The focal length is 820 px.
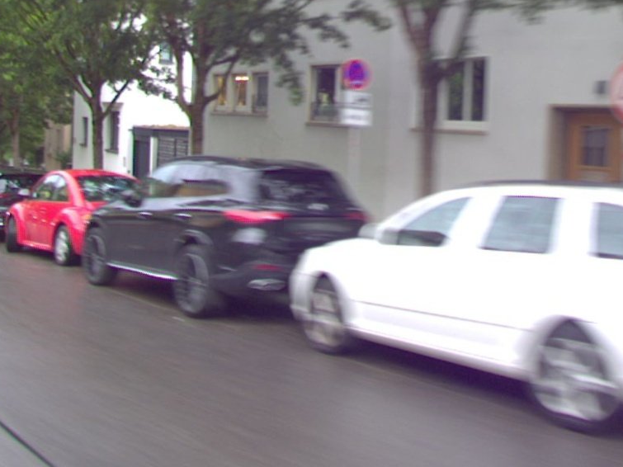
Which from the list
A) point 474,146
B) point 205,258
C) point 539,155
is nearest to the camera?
point 205,258

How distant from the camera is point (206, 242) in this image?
892 centimetres

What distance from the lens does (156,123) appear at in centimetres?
2990

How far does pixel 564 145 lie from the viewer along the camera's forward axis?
12981 millimetres

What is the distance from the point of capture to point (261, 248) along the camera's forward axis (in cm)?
805

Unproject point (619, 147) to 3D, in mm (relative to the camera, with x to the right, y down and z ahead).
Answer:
(4765, -1280, 12259)

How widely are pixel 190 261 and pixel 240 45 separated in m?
6.28

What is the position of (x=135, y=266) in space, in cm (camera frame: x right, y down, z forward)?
(-204, 35, 1011)

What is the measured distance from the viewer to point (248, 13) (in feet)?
45.2

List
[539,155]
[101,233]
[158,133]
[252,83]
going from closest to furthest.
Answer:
1. [101,233]
2. [539,155]
3. [252,83]
4. [158,133]

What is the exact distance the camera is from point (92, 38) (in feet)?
62.7

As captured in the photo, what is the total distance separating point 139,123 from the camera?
2968 centimetres

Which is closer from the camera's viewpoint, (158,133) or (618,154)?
(618,154)

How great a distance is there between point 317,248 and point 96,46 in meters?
15.0

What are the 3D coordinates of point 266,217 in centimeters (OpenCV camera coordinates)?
(-42, -16, 816)

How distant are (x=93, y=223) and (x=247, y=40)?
4192mm

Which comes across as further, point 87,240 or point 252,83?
point 252,83

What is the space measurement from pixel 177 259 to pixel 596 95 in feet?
22.6

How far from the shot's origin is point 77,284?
1304 centimetres

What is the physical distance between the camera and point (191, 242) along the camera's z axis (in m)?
8.88

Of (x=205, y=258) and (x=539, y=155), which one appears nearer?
(x=205, y=258)

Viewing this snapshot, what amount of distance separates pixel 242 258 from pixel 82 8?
11.0m

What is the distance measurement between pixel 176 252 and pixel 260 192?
1459mm
